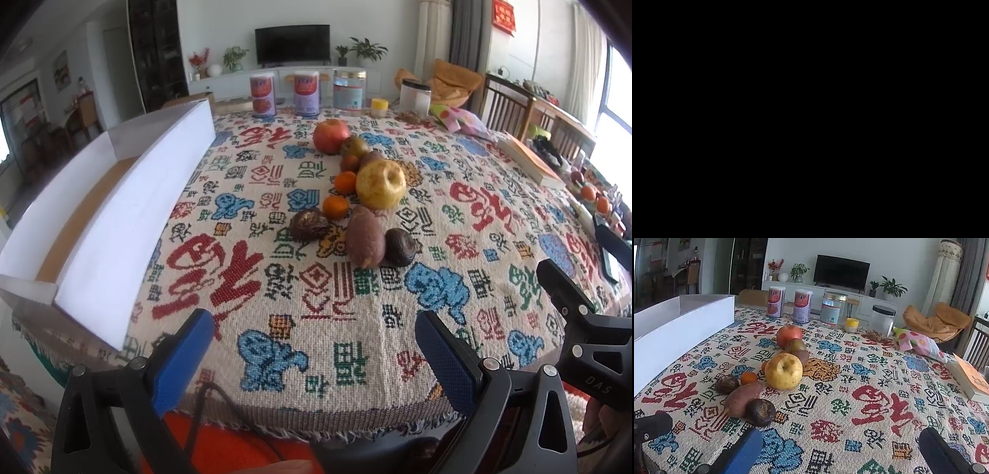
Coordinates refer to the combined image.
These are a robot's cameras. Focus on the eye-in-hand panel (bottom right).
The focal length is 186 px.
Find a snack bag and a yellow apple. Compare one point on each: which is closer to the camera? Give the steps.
Snack bag: pixel (920, 346), depth: about 57.8 cm
Yellow apple: pixel (783, 371), depth: about 29.4 cm
Depths: 29.4 < 57.8
Answer: yellow apple
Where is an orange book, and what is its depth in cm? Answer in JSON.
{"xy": [973, 382], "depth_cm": 43.0}
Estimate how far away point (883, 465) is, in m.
0.225
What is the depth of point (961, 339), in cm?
212.6
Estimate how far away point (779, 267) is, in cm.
272.6
